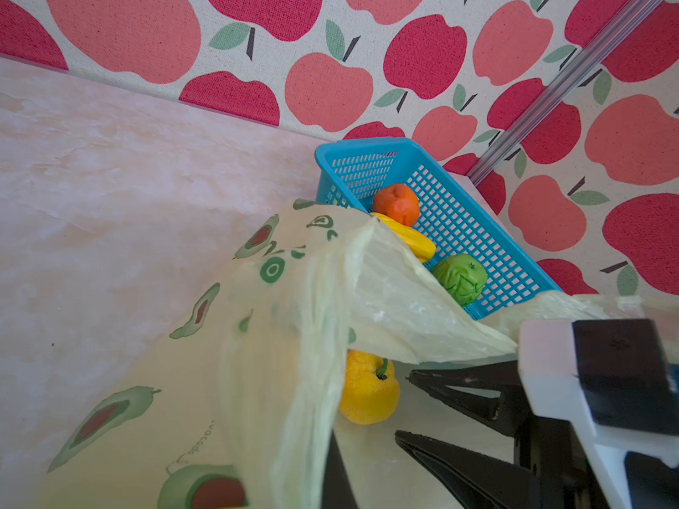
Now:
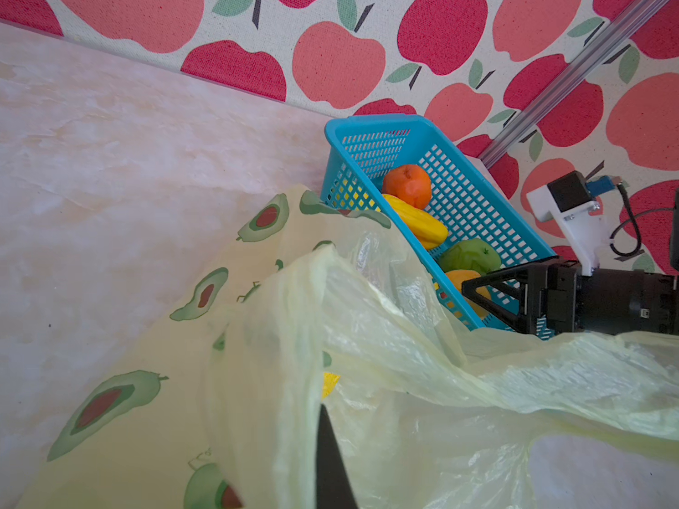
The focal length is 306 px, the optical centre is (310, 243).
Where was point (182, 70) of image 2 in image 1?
[180, 99]
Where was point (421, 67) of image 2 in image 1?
[407, 92]
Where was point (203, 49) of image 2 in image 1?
[200, 79]
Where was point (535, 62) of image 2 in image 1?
[514, 86]
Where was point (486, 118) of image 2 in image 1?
[471, 138]
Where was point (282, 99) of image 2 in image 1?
[275, 123]
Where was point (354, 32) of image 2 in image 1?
[343, 61]
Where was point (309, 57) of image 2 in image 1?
[300, 85]
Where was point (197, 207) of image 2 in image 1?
[194, 228]
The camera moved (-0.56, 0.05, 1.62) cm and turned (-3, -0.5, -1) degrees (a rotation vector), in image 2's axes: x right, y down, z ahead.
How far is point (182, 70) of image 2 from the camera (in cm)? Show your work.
Same point in image 1: (180, 99)
Lens distortion: small, but non-square pixels can throw off triangulation
Depth by eye ~ 49.9 cm
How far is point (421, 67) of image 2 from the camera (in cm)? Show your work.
Same point in image 1: (407, 92)
Lens distortion: small, but non-square pixels can throw off triangulation
Depth by eye ~ 61.0 cm
